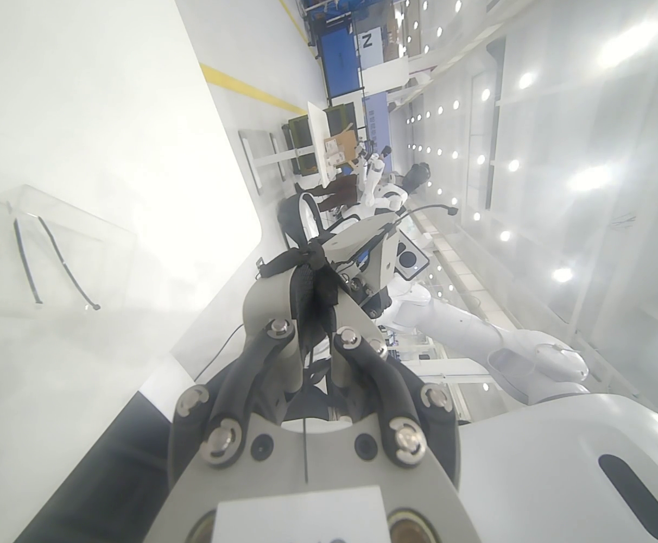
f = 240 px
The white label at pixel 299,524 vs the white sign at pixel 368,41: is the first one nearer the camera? yes
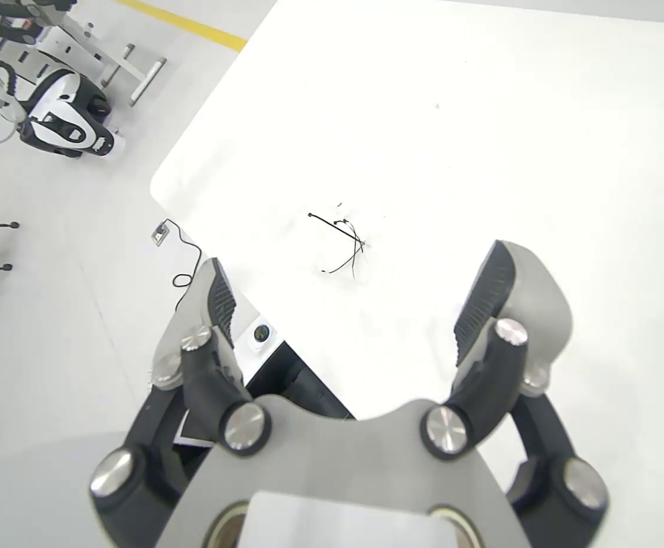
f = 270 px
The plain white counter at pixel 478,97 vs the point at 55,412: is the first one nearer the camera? yes
